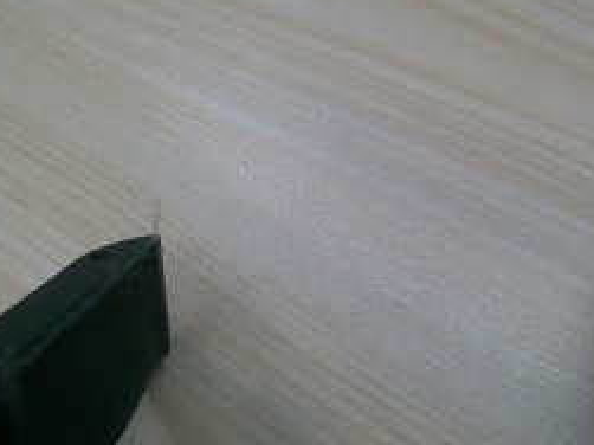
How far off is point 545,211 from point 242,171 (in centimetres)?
6.7

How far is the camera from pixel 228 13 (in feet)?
0.46

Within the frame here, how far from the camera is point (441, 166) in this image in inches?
4.44

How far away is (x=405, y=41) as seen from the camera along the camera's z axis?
0.429 feet

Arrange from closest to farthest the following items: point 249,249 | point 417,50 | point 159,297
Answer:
point 159,297
point 249,249
point 417,50

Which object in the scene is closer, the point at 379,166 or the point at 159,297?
the point at 159,297

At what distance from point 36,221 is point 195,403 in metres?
0.05

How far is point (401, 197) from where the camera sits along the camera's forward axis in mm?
110

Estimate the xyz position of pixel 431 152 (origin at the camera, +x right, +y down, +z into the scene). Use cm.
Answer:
(3.1, -1.6, 11.5)

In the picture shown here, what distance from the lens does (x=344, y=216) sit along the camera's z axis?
110 mm

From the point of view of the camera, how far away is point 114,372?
2.82 inches

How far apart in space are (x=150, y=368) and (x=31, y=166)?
6.5cm

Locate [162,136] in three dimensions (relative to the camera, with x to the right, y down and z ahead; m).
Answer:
(-0.031, -0.020, 0.124)

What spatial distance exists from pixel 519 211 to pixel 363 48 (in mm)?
58

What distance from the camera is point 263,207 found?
0.11 m

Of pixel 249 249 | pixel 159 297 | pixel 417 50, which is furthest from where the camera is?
pixel 417 50

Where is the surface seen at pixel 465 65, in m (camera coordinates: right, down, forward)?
(0.043, -0.040, 0.125)

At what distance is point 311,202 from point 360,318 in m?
0.03

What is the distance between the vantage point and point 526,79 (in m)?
0.12

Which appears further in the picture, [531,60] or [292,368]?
[531,60]

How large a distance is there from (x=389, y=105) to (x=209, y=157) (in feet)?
0.14

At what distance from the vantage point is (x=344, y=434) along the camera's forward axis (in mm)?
90

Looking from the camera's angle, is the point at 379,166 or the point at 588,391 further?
the point at 379,166
